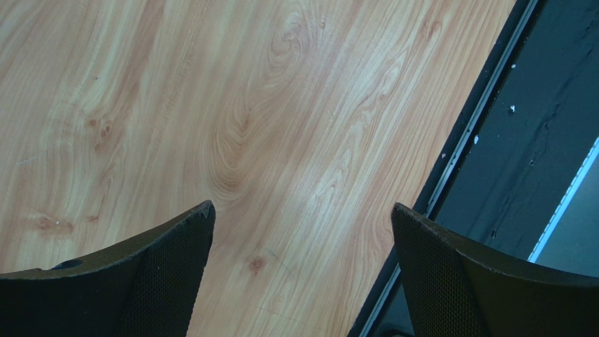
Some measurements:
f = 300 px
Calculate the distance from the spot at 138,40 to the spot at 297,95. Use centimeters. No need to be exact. 13 centimeters
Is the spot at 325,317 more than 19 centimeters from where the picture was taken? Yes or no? yes
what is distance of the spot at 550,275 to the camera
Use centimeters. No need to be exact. 7 centimeters
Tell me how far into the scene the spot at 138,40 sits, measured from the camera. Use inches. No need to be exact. 9 inches
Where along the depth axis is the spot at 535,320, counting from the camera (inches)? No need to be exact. 2 inches
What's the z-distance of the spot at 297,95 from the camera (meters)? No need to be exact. 0.25 meters
